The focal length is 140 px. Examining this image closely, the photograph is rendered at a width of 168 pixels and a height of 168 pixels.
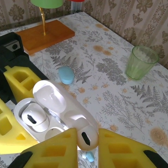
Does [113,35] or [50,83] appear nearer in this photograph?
[50,83]

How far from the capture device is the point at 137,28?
56.8cm

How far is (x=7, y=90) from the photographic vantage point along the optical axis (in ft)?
0.446

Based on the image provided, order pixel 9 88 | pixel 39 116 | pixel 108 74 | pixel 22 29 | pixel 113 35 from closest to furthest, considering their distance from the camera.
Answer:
1. pixel 39 116
2. pixel 9 88
3. pixel 108 74
4. pixel 22 29
5. pixel 113 35

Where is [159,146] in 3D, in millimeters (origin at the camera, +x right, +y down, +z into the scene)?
(188, 154, 334)

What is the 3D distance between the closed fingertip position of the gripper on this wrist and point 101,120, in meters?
0.275

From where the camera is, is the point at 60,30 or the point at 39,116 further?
the point at 60,30

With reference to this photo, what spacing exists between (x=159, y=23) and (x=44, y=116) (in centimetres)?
56.1

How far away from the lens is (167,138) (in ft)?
1.146

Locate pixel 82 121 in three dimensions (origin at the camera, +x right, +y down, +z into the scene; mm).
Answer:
(-1, 26, 92)

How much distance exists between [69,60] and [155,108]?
316mm

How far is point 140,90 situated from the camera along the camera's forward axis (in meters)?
0.439

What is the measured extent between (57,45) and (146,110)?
38.4 centimetres

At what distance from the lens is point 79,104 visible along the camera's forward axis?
0.104m

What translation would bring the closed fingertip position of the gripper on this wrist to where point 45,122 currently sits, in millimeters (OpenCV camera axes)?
(-30, -8, 5)

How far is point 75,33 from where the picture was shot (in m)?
0.594

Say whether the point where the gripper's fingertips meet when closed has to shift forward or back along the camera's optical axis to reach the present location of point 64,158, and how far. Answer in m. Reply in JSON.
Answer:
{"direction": "back", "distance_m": 0.034}

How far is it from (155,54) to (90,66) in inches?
8.28

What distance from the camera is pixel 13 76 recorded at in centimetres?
11.4

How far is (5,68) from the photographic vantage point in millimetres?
114

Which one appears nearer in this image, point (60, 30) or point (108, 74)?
point (108, 74)

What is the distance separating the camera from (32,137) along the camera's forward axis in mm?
100

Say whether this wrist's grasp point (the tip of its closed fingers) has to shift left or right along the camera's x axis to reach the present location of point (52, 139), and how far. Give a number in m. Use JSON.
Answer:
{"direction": "left", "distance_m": 0.019}

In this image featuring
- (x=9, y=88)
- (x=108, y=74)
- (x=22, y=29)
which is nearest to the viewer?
(x=9, y=88)

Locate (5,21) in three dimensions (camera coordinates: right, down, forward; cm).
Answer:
(-34.2, -27.4, 59.4)

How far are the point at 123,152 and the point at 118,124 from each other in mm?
301
